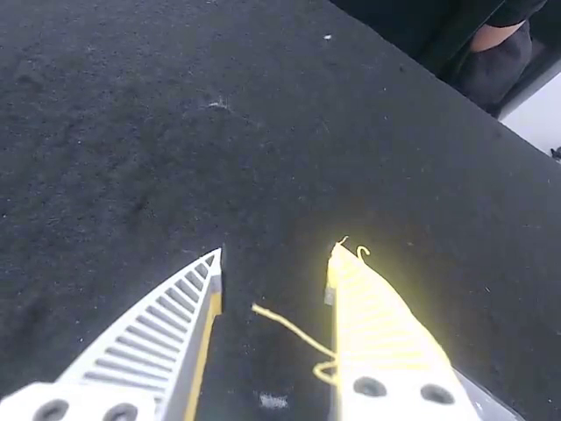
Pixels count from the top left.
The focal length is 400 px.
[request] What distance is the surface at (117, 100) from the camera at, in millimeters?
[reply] 263 millimeters
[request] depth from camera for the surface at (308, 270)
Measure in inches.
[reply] 9.5 inches
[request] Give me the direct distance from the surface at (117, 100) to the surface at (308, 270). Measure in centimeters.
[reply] 16.6 centimeters
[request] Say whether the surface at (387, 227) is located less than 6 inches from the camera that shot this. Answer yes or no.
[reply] No
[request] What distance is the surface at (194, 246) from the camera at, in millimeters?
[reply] 225 millimeters
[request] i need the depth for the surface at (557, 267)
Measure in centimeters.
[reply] 31.6 centimeters
